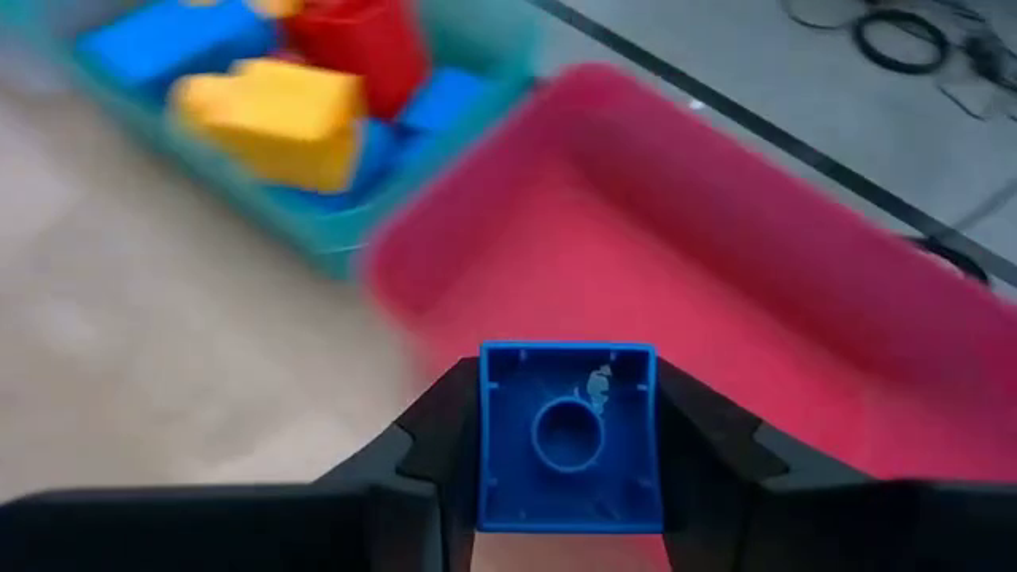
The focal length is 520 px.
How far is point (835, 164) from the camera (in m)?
1.38
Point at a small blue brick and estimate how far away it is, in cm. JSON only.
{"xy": [450, 92], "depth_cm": 22.0}
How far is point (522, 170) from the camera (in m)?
0.20
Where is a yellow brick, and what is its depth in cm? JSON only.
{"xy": [277, 112], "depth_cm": 16.8}
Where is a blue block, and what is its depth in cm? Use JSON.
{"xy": [569, 482], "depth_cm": 9.1}
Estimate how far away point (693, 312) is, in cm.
22.0
